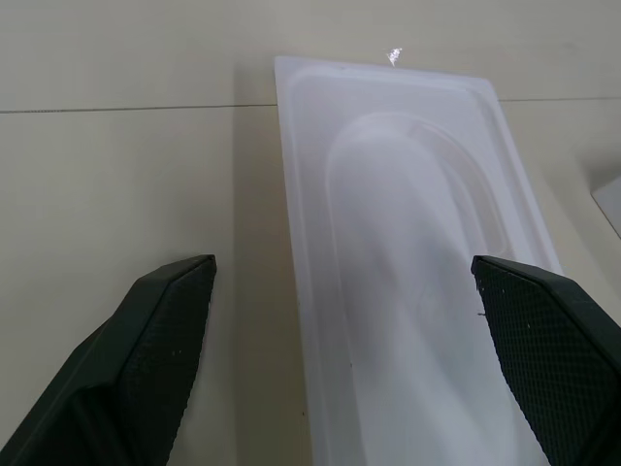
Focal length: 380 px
| point (228,132) to point (110,324) straight line (mm) | 71 |
| distance from point (611,248) to point (241,237) (mm) | 133 |
| point (110,324) distance to camera (mm) | 64 |
